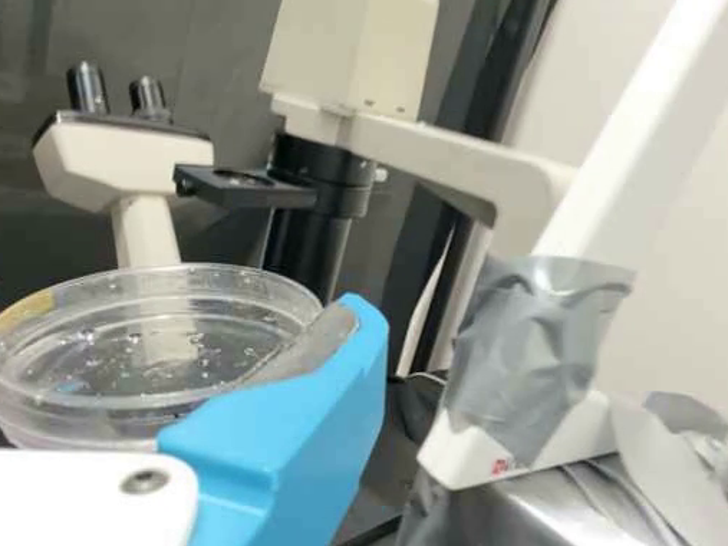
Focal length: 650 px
1. Straight-line distance, the surface at column 147, row 53 to the surface at column 448, row 545?
About 0.590 m apart.
2. Is the surface at column 708, row 184 located more distant from the camera compared to the surface at column 230, row 181? Answer yes or no.
yes
3. what depth is the surface at column 448, row 545 at
I'd estimate 0.257 m.
4. Between the surface at column 656, row 474 and the surface at column 5, row 10, which is at greater depth?
The surface at column 5, row 10.
